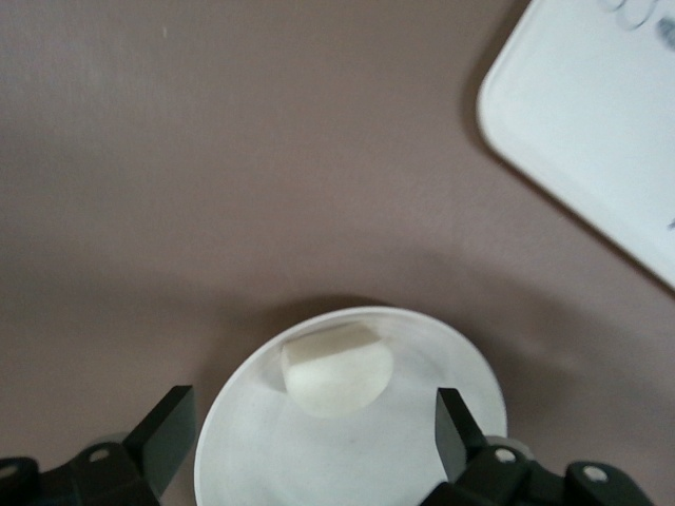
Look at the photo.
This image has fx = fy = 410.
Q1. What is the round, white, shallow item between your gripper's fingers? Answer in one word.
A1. Plate

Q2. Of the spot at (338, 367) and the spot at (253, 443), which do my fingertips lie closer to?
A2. the spot at (338, 367)

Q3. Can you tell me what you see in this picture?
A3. A pale, rounded piece sits on a round white dish between two black gripper fingers, with a white, round-cornered object at the upper right of a brown surface.

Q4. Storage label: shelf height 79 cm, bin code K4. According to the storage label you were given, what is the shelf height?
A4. The shelf height is 79 cm.

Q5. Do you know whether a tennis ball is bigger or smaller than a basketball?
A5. A tennis ball is smaller than a basketball.

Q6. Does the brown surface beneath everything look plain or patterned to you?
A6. It looks plain, with no bold pattern on it.

